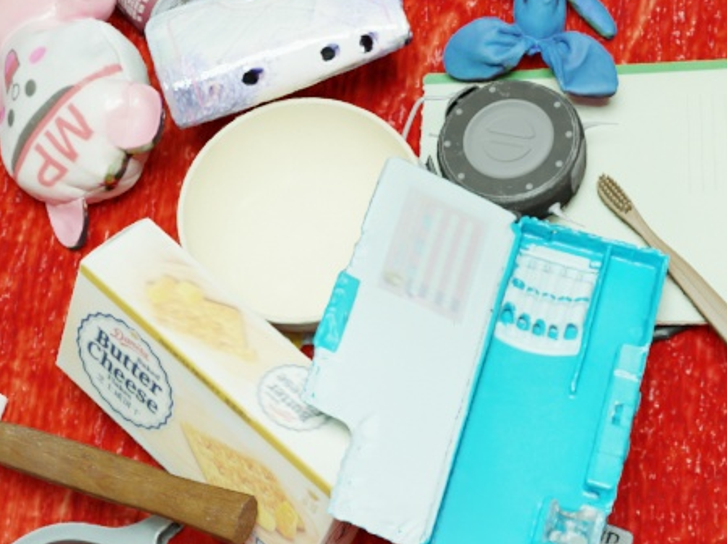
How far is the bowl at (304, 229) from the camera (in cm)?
92.0
